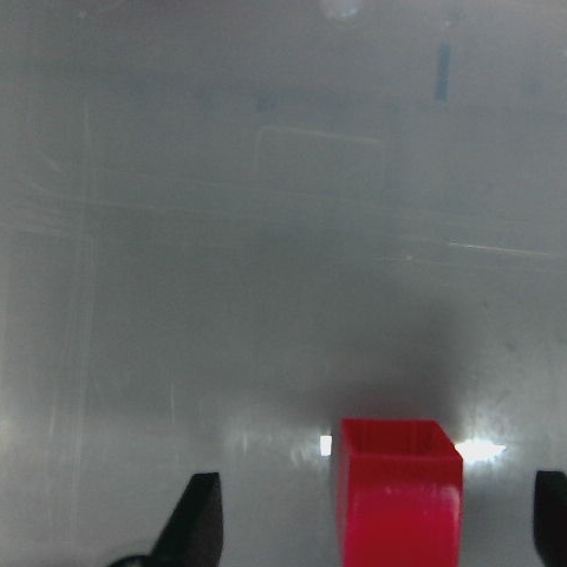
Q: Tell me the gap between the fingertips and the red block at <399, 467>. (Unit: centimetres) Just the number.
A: 2.2
